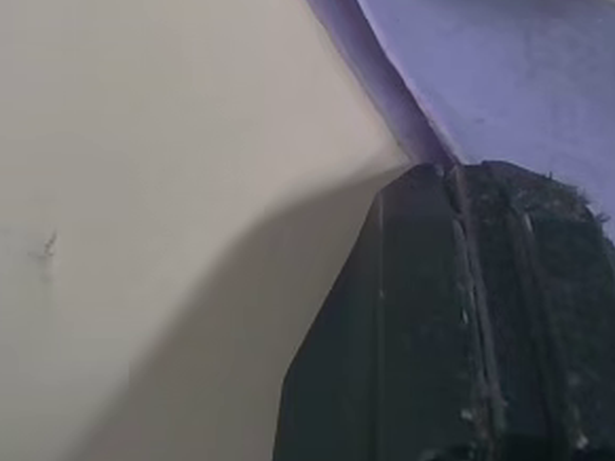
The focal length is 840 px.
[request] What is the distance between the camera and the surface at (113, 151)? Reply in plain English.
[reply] Around 85 millimeters.
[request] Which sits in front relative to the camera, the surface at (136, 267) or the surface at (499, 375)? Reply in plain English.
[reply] Closer: the surface at (499, 375)
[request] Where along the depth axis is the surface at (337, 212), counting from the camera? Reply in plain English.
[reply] I'd say 96 millimeters.
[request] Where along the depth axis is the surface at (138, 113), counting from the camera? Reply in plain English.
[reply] Maybe 87 millimeters.
